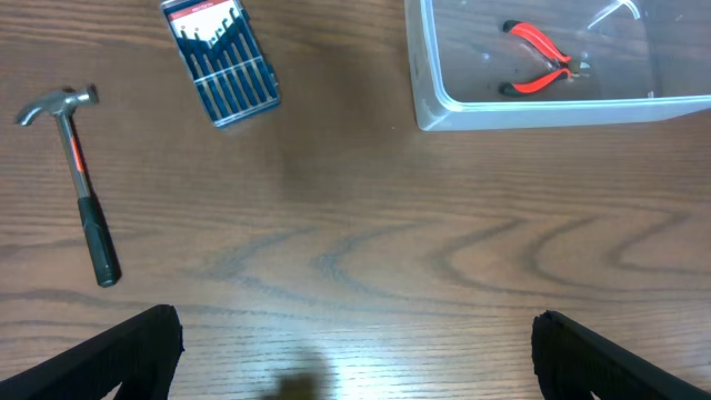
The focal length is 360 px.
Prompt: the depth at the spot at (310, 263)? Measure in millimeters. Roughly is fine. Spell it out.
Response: Three hundred forty-four millimetres

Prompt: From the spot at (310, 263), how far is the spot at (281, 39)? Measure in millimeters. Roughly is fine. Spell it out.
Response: Two hundred twenty-seven millimetres

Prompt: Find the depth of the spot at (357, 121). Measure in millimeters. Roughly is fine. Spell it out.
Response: Three hundred sixty-five millimetres

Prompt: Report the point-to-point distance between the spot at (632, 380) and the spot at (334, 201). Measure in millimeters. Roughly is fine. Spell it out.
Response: Three hundred two millimetres

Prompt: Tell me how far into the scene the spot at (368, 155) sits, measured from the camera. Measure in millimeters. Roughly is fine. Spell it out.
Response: Three hundred sixty-three millimetres

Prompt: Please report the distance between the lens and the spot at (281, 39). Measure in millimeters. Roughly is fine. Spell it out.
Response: Three hundred sixty-six millimetres

